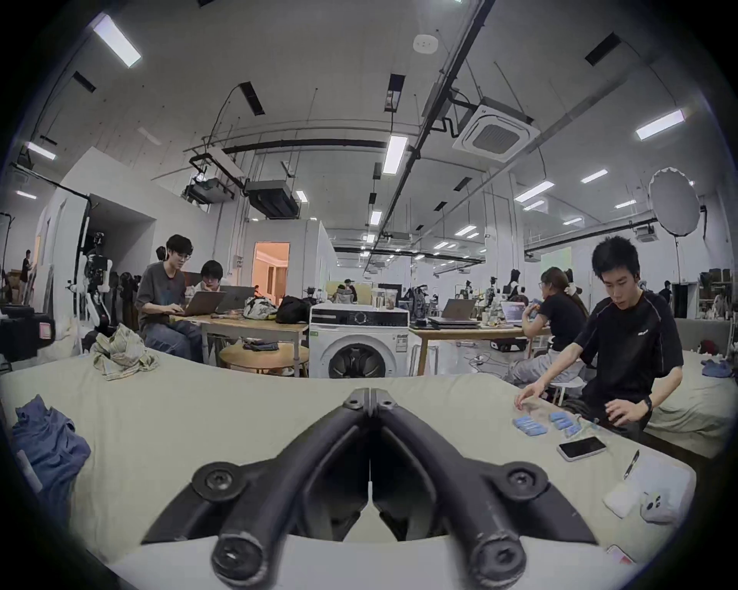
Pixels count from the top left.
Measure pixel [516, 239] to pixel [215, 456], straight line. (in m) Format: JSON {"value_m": 7.21}
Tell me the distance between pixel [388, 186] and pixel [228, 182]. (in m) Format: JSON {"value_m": 5.26}
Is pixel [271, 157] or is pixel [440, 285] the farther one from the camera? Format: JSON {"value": "pixel [440, 285]"}
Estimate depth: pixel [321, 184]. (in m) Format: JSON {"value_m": 6.95}
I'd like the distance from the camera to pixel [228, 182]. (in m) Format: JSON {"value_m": 4.61}
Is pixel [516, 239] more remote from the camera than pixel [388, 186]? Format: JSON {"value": false}
